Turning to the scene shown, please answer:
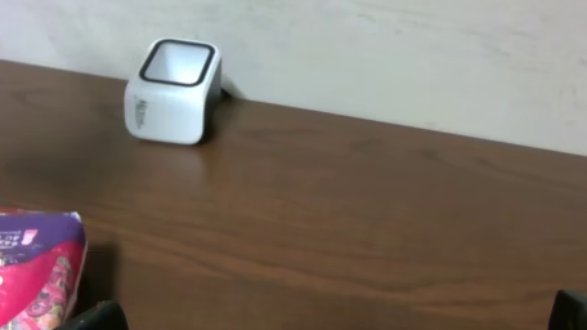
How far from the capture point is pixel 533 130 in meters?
0.576

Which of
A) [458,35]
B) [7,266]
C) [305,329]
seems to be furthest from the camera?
[458,35]

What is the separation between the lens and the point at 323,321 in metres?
0.293

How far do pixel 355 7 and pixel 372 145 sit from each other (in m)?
0.179

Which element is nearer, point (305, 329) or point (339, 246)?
point (305, 329)

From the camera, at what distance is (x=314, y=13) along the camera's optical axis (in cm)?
55.4

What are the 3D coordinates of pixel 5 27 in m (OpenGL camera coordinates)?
(-0.409, 0.195, -0.641)

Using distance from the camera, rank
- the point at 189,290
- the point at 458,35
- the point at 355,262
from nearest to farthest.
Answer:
the point at 189,290 < the point at 355,262 < the point at 458,35

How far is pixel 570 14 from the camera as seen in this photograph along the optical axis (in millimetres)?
499

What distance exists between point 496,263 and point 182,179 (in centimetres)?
31.3

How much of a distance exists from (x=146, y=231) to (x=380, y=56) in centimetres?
37.6

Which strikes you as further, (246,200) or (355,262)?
(246,200)

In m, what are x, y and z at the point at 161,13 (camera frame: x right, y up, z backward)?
(-0.177, 0.204, -0.591)

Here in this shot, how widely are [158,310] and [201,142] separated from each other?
9.70 inches

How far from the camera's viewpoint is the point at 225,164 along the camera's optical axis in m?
0.468

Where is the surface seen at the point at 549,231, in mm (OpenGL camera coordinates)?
(268, -69, -410)

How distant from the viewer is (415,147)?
0.548 metres

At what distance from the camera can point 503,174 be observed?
1.665 ft

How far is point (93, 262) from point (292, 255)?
0.502 ft

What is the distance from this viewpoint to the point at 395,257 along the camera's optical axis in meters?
0.358

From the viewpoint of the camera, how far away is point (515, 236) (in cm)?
39.7

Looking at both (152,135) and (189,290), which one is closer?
(189,290)

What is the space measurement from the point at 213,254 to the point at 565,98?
51.3 centimetres
